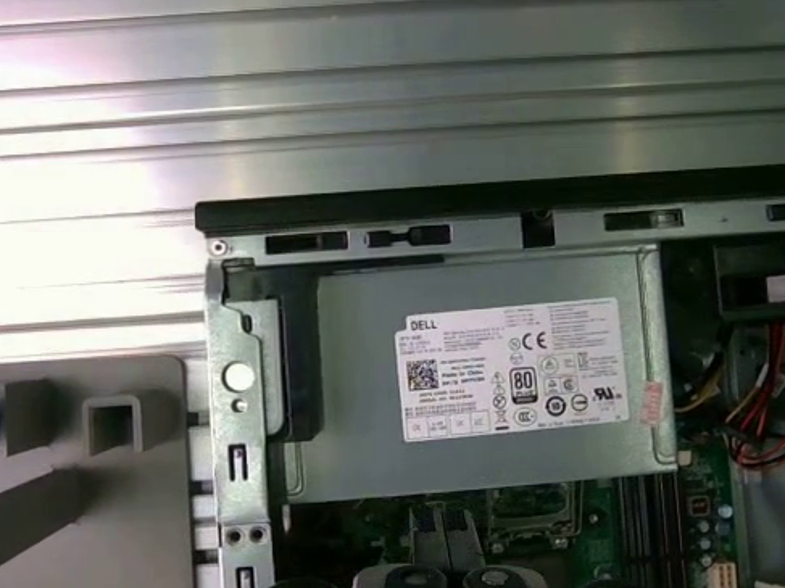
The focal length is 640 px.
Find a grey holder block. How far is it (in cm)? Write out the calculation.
Position in the image: (128, 419)
Edge pixels: (82, 426), (174, 420)
Apparent span = √((174 - 82)² + (426 - 420)²) = 92 px
Actual span ≈ 4.9 cm
Depth = focal length · actual span / apparent span = 640 · 4.9 / 92 = 34.1 cm
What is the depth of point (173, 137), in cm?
37.8
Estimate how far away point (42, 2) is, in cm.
38.1
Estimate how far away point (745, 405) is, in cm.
32.4
